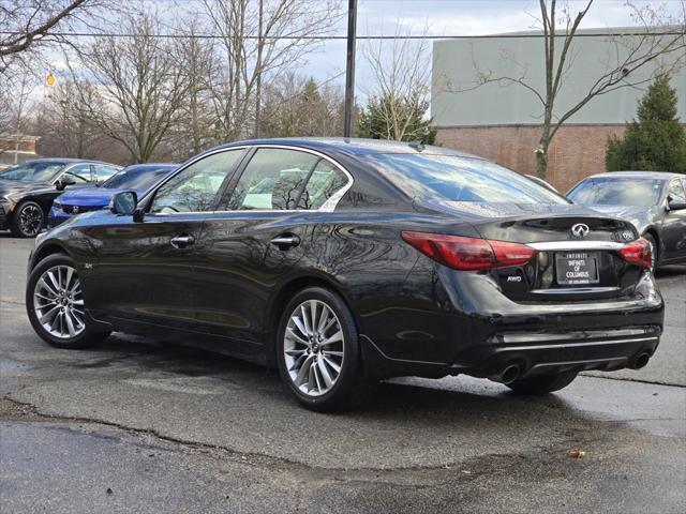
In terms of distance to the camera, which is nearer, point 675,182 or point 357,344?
point 357,344

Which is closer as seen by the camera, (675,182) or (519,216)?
(519,216)

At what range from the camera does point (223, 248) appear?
19.3 feet

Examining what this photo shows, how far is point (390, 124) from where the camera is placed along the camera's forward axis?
135ft

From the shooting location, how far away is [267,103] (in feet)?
107

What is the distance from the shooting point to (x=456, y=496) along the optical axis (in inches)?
159

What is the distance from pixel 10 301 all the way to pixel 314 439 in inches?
239

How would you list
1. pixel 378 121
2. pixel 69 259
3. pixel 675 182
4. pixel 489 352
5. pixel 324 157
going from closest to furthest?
pixel 489 352 → pixel 324 157 → pixel 69 259 → pixel 675 182 → pixel 378 121

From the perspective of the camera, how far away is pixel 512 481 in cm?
428

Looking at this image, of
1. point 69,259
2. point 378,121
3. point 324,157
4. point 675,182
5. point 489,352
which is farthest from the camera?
point 378,121

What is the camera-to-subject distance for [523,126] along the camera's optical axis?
152 feet

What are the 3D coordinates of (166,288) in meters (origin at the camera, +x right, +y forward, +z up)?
(-1.20, 6.32, -0.21)

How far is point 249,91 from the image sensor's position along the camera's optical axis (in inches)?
1125

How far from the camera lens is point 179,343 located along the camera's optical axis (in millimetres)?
6332

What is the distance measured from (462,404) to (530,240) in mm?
1362

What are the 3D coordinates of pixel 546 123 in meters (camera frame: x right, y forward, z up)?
(4.80, 21.95, 3.15)

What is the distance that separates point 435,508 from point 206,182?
325 centimetres

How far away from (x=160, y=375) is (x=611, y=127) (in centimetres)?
4128

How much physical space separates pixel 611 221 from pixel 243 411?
7.78ft

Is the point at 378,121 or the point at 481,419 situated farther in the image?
the point at 378,121

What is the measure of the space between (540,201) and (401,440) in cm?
175

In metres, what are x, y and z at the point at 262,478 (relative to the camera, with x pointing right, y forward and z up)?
(-0.36, 4.17, -0.99)

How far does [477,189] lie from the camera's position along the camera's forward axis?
218 inches
